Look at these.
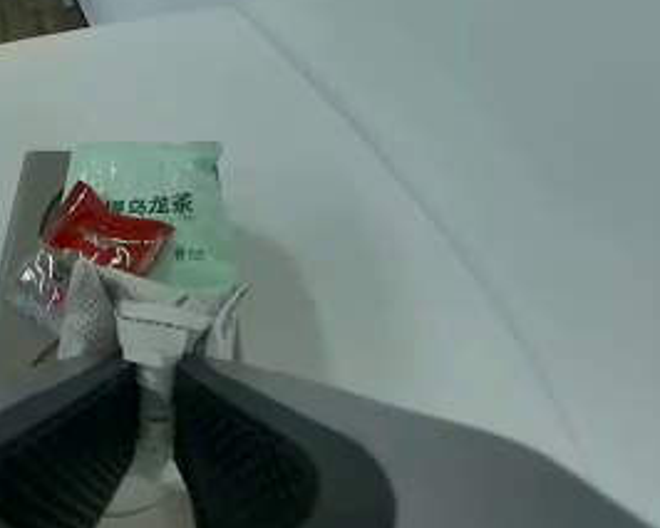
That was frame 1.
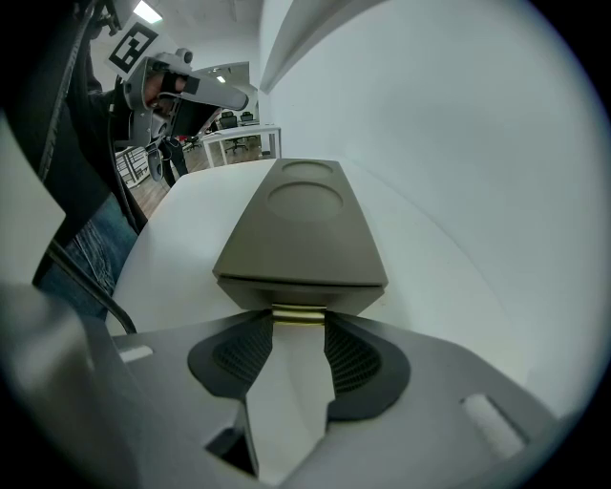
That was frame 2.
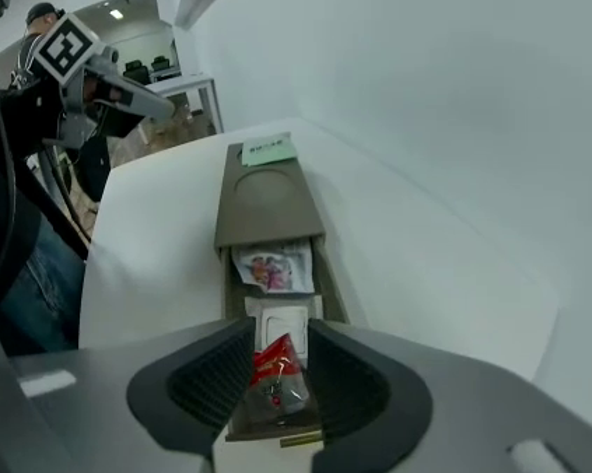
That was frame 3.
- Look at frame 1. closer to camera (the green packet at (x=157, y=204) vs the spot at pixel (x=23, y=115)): The green packet at (x=157, y=204)
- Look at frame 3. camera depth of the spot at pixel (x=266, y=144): 33.4 centimeters
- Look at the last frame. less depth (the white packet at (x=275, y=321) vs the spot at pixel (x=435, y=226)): The white packet at (x=275, y=321)
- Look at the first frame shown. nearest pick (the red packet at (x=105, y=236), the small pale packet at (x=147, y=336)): The small pale packet
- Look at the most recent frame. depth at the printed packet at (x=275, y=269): 23.5 centimeters
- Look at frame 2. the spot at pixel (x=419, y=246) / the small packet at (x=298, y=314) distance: 21.9 centimeters
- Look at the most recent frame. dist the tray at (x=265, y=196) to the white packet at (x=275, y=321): 14.6 centimeters
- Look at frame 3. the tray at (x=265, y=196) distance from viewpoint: 25.9 centimeters
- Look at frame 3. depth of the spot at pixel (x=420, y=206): 33.8 centimeters
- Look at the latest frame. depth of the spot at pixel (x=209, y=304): 23.9 centimeters
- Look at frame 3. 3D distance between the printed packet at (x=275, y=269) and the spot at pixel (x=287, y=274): 1.6 centimeters
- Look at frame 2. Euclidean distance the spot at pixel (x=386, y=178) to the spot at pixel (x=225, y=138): 192.0 centimeters
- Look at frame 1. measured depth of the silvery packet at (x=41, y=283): 14.0 centimeters
